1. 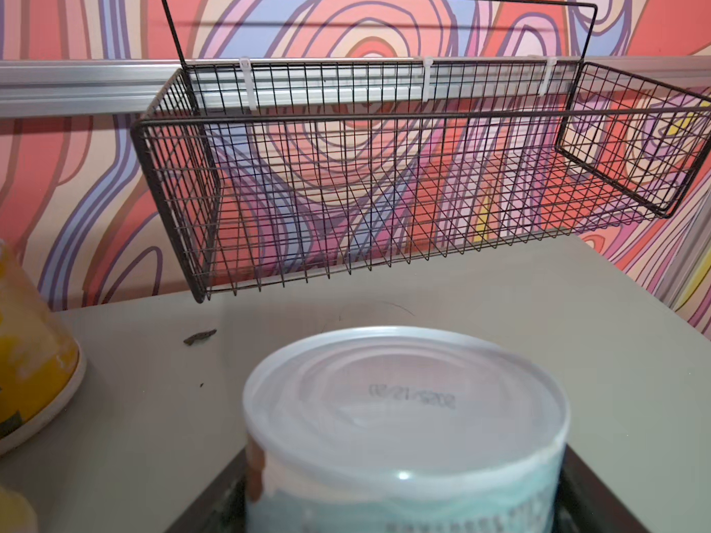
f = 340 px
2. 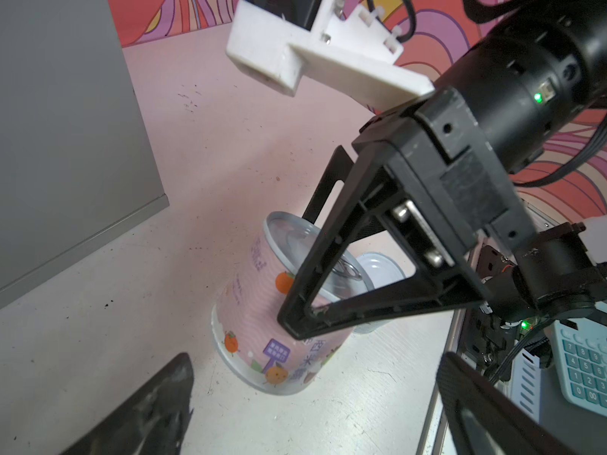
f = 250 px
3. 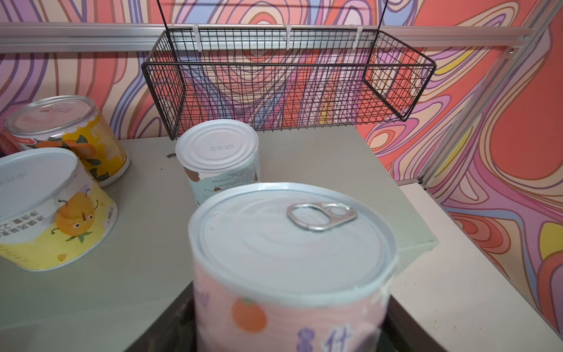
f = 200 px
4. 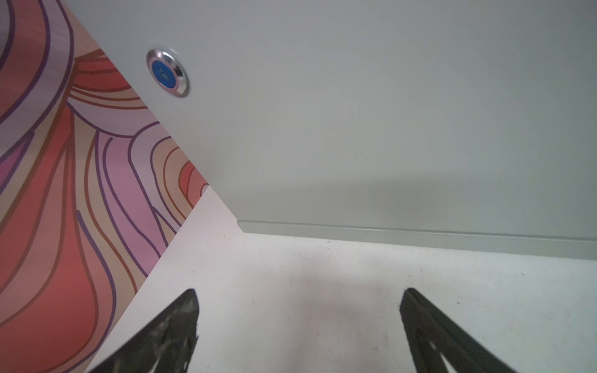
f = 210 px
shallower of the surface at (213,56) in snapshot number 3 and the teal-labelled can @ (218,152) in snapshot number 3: the teal-labelled can @ (218,152) in snapshot number 3
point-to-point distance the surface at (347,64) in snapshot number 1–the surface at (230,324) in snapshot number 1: 20.9 cm
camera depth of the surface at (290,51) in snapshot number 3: 39.6 cm
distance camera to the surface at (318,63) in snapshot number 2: 10.8 cm
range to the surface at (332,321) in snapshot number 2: 10.9 cm
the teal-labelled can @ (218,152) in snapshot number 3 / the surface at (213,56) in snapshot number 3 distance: 27.5 cm
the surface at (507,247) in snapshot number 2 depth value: 9.2 cm
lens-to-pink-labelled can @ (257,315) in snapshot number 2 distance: 12.2 cm
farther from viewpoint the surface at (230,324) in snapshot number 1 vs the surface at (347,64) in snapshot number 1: the surface at (347,64) in snapshot number 1
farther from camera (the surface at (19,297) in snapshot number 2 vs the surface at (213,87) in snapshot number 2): the surface at (213,87) in snapshot number 2
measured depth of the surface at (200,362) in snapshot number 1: 19.2 cm
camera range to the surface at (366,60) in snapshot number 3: 41.0 cm
